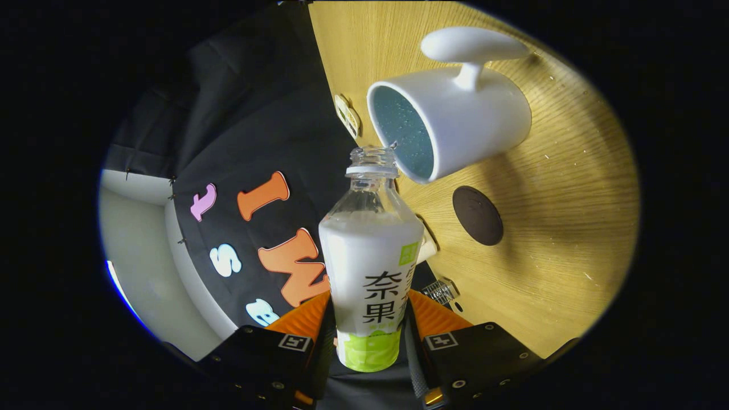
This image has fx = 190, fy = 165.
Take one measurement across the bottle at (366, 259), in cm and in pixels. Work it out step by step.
Physical span ≈ 5.2 cm
Opposite edges: (326, 266), (421, 251)
Span in the image = √((421 - 326)² + (266 - 251)²) = 96 px
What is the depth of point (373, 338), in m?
0.10
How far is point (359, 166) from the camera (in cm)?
9.5
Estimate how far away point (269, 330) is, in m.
0.07
